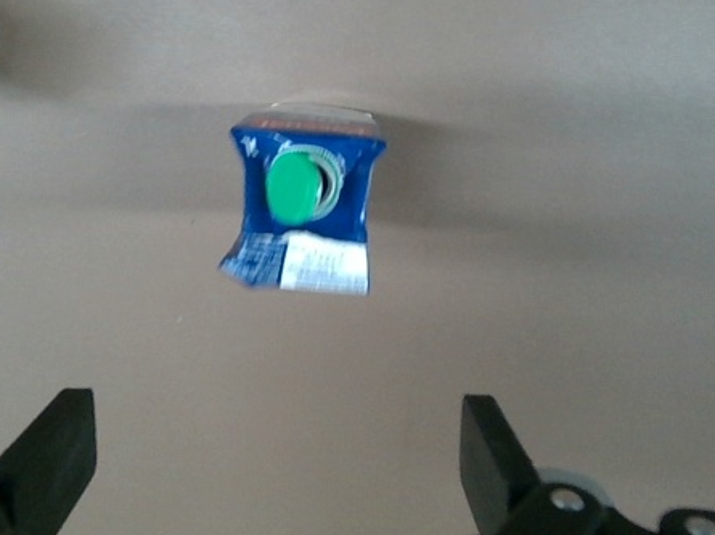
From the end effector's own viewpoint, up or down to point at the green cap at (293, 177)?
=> Up.
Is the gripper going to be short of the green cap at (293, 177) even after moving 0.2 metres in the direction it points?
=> No.
